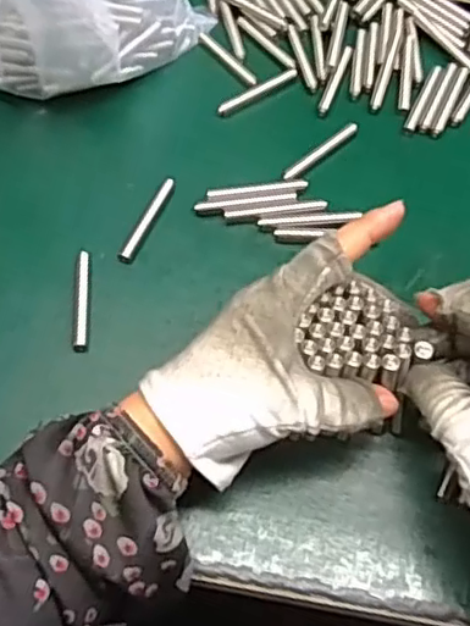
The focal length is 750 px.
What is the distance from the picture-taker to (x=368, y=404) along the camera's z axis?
327mm

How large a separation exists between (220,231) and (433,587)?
216 millimetres

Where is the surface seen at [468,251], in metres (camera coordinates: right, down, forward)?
(0.131, -0.035, 0.424)

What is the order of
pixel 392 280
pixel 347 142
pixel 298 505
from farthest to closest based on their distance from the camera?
pixel 347 142 → pixel 392 280 → pixel 298 505

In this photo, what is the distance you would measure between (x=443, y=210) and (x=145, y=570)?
26.0cm

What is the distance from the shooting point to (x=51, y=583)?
11.80 inches

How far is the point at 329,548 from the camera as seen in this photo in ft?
1.14

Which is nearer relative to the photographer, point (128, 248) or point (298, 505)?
point (298, 505)

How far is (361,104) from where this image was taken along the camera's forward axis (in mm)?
477

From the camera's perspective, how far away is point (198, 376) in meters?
0.33

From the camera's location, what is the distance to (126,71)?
0.48 meters

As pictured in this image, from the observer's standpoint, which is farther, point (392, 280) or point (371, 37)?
point (371, 37)

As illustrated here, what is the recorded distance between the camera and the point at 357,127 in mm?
465

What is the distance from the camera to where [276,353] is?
32.2cm

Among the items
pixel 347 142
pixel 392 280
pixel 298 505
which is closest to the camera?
pixel 298 505

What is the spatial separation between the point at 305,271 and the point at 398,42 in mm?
243

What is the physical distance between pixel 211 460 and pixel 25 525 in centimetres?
8.2

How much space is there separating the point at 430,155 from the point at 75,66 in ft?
0.74

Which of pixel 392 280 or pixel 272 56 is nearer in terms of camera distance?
pixel 392 280

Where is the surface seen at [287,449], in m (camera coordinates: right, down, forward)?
(0.026, 0.067, 0.376)

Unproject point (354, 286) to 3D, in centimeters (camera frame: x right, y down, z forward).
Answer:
(5.5, -1.3, 34.9)

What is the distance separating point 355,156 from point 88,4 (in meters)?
0.18

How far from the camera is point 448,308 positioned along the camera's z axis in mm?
322
